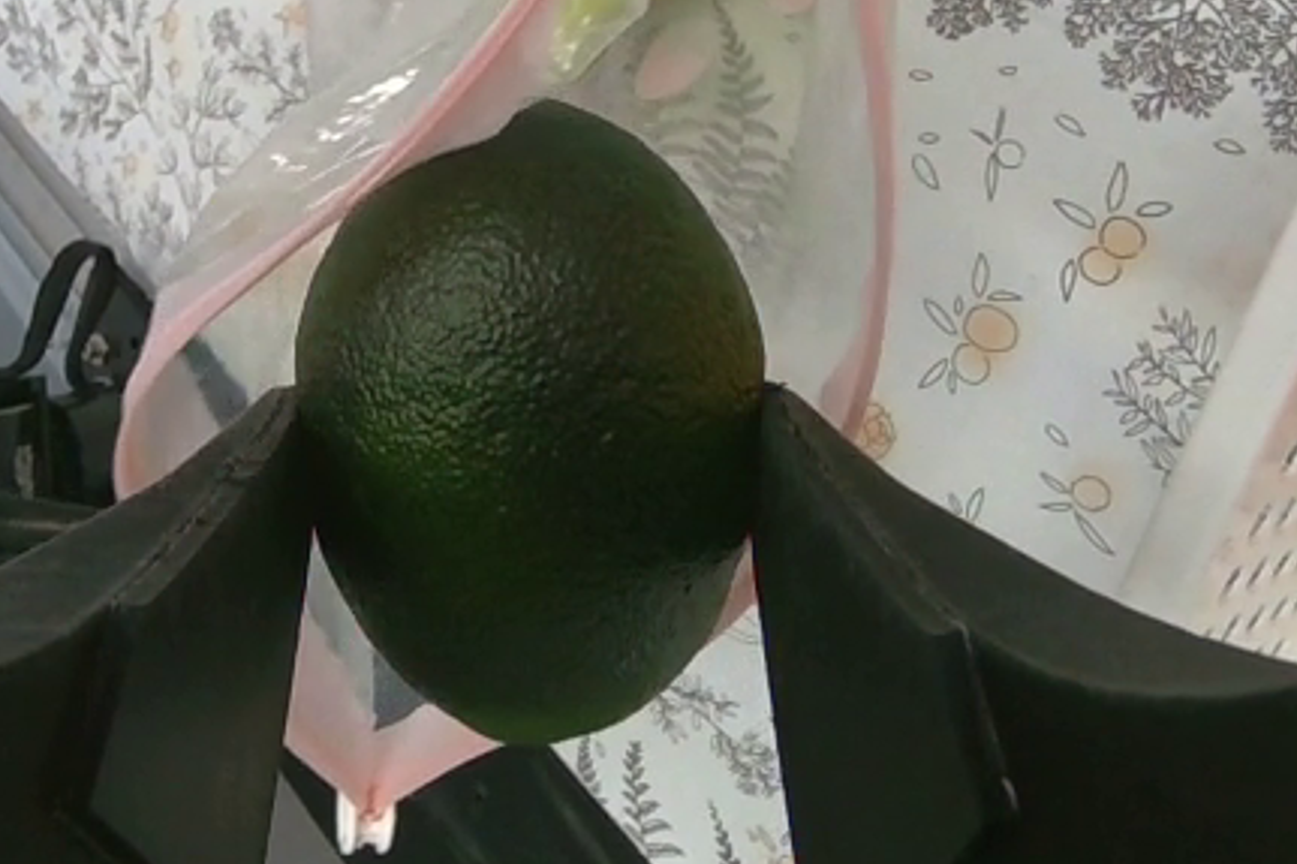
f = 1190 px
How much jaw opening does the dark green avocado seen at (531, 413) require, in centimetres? 5.6
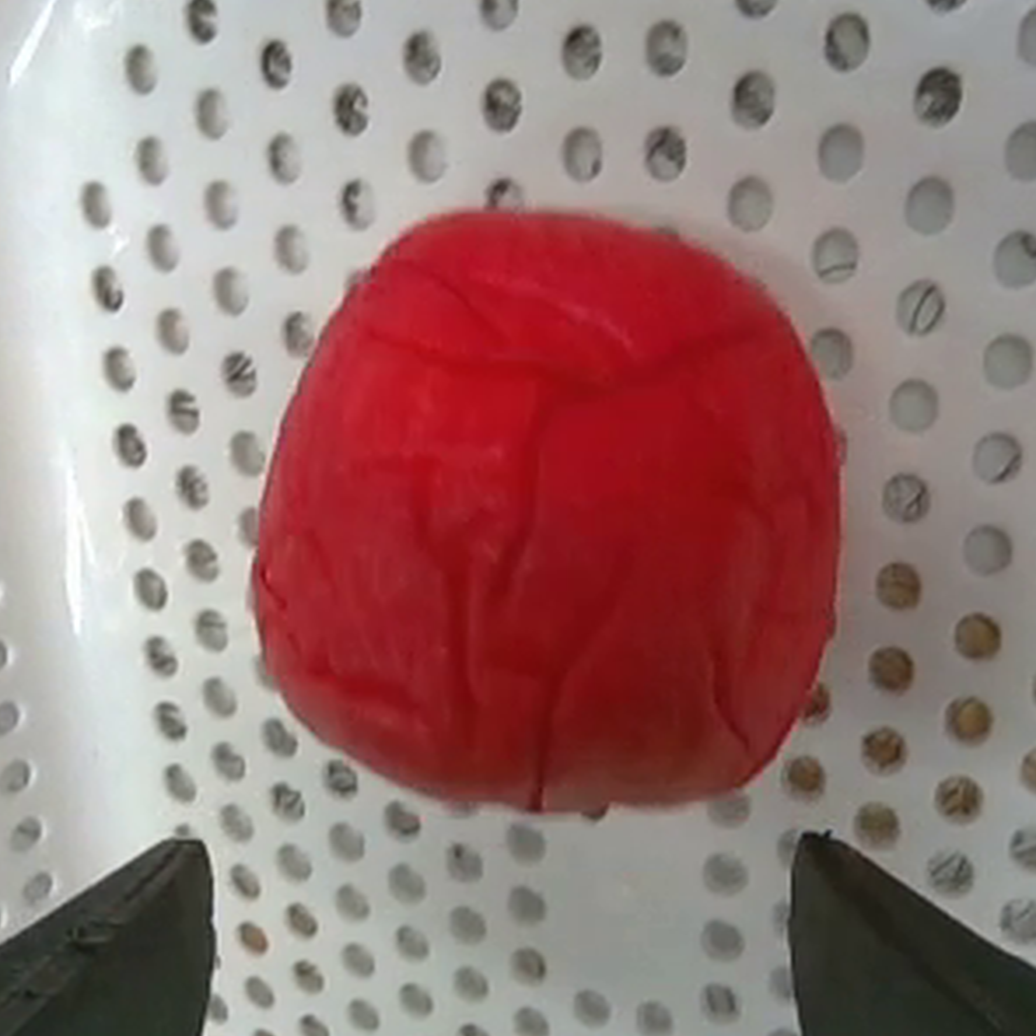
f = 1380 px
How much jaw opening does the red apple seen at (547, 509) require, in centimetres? 6.3
